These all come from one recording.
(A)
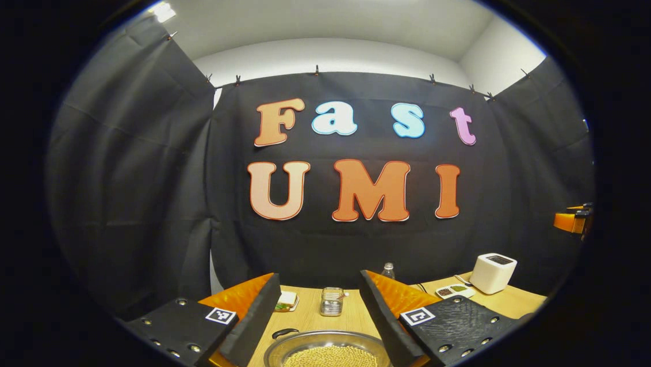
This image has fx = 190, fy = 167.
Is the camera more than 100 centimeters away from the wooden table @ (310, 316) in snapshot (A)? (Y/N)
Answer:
N.
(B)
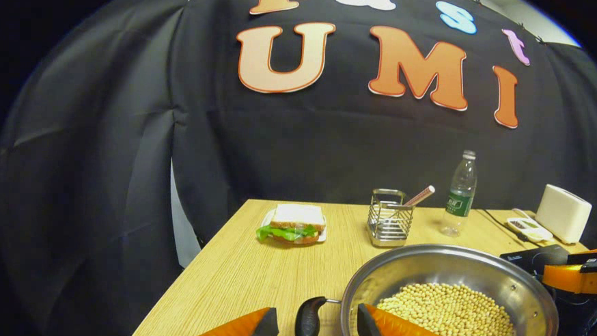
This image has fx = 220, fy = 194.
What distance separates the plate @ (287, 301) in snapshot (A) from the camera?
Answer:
53.0 centimeters.
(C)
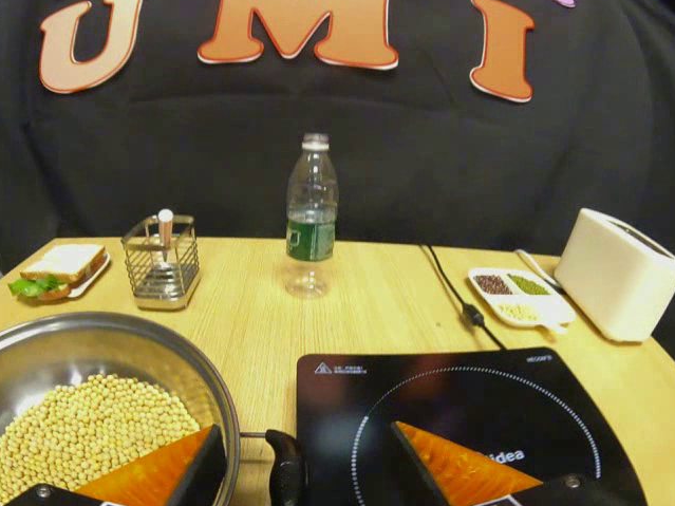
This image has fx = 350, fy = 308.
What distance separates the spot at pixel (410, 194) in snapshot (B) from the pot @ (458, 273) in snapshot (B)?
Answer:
49.1 centimeters.
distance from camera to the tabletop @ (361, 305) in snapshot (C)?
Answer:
44.6 centimeters.
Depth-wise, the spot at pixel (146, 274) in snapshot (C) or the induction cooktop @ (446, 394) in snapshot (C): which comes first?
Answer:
The induction cooktop @ (446, 394) in snapshot (C).
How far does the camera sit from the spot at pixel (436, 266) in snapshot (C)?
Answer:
58.0 centimeters.
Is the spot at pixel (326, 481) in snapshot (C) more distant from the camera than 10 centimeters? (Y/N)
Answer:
Y.
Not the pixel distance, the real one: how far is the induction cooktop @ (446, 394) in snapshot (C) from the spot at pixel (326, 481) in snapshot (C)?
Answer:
12.6 centimeters.
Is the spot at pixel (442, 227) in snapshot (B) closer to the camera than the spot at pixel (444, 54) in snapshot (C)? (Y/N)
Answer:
Y.
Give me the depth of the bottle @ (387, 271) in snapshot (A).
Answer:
54.5 centimeters.
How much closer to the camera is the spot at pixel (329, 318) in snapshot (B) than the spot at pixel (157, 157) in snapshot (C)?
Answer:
39.7 centimeters.
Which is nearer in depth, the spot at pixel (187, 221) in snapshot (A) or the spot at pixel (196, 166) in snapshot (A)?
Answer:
The spot at pixel (187, 221) in snapshot (A).
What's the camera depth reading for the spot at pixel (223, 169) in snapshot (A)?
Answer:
92.0 centimeters.
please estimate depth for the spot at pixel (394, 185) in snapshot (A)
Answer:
82.9 centimeters.
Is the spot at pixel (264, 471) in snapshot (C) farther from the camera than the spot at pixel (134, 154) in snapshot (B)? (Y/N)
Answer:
N.
